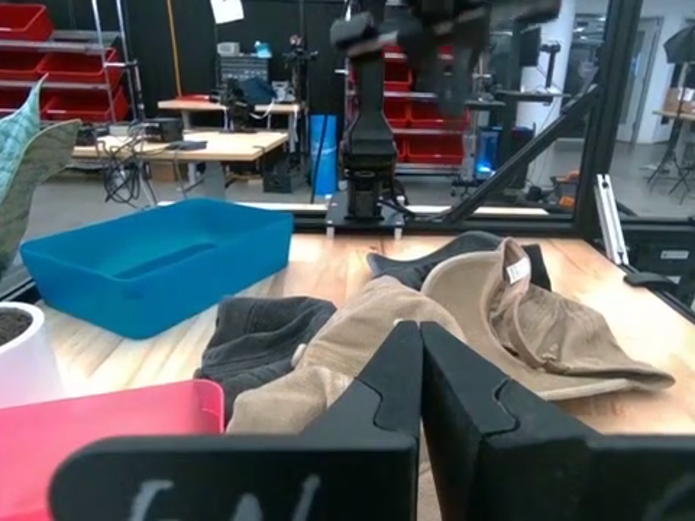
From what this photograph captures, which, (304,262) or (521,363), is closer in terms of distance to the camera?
(521,363)

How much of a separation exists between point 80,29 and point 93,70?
0.35 metres

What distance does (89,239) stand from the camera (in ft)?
1.87

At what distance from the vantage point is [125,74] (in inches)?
155.71

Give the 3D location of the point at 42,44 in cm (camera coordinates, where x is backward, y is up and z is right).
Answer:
(-365.9, 162.8, -228.3)

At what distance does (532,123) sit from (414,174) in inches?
51.99

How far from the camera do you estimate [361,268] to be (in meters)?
0.64

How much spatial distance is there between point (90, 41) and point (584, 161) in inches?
163.38

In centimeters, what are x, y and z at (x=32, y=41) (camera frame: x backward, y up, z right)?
(-367.4, 165.4, -236.5)

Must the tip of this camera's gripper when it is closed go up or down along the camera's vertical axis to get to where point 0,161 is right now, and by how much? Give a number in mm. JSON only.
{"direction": "up", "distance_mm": 89}

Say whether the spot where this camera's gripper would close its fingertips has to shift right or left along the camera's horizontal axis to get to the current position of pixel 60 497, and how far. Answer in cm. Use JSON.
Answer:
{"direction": "left", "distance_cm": 3.9}

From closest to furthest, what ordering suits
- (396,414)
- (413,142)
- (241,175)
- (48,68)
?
(396,414), (241,175), (48,68), (413,142)

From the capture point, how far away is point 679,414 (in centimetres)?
35.3

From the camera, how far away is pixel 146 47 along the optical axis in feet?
14.04

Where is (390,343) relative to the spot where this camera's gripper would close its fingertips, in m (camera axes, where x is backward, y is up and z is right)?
(0.018, 0.004, -0.009)

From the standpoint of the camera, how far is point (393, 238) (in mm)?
751

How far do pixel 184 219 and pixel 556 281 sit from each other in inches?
20.59

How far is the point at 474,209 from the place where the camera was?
0.77 meters

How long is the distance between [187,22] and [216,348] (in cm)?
468.0

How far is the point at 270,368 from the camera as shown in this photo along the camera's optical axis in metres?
0.34

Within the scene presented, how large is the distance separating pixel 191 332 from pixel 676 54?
4.79 metres

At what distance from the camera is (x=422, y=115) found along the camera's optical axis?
449.3 cm

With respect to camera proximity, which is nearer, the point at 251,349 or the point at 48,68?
the point at 251,349

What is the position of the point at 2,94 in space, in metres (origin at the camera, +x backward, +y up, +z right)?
(-3.755, 1.274, -2.644)

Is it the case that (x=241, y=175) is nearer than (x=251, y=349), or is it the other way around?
(x=251, y=349)

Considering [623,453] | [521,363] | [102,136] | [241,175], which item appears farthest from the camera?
[241,175]

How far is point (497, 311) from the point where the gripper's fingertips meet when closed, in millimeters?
341
